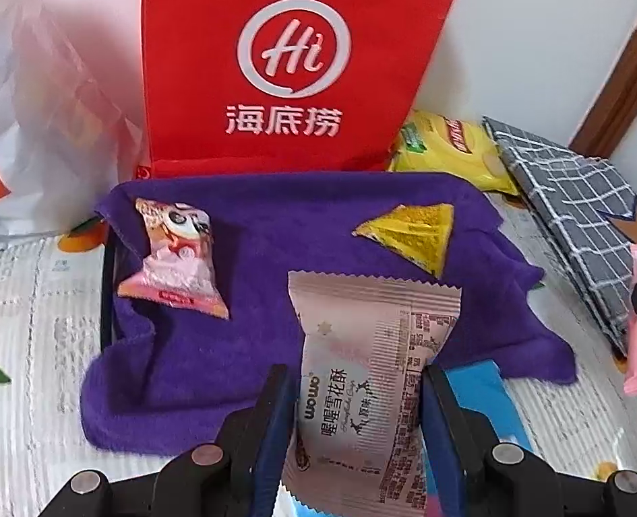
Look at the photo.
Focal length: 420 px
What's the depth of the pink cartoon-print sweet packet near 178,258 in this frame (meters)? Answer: 0.277
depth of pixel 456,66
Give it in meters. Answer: 0.459
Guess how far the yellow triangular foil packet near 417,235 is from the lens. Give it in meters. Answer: 0.345
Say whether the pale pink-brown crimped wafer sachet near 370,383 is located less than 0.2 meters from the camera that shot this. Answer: yes
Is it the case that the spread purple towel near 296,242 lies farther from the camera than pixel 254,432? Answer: yes
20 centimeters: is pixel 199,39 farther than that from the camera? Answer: yes
